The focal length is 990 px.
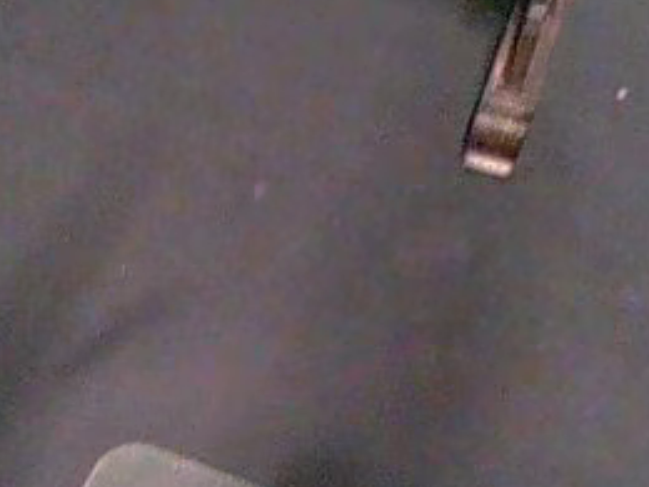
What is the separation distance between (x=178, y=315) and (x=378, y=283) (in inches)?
1.99

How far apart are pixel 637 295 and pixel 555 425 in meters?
0.05

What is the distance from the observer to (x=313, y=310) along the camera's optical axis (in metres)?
0.24

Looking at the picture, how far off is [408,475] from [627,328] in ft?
0.23

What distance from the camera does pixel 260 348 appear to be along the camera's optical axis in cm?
23.4

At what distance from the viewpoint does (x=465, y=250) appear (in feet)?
0.84

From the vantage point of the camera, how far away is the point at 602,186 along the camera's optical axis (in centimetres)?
27.5

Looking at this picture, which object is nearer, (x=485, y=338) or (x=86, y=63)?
(x=485, y=338)

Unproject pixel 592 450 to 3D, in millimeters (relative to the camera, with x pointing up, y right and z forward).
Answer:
(-47, 60, 222)

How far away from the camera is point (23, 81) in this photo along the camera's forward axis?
28.8 centimetres

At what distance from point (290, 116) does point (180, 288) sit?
0.225 feet

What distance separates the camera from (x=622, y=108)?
296 mm

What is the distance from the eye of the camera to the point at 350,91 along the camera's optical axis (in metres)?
0.29

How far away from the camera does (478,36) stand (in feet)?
1.03

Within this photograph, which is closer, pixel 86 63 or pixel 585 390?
pixel 585 390

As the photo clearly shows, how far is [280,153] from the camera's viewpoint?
0.28 meters

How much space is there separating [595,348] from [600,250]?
0.03m

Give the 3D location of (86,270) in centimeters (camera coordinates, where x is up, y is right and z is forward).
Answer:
(-0.7, -6.0, 24.5)

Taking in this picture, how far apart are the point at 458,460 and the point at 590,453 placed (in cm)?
3.0

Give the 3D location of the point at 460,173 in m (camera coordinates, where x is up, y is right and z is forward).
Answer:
(0.019, 0.037, 0.275)
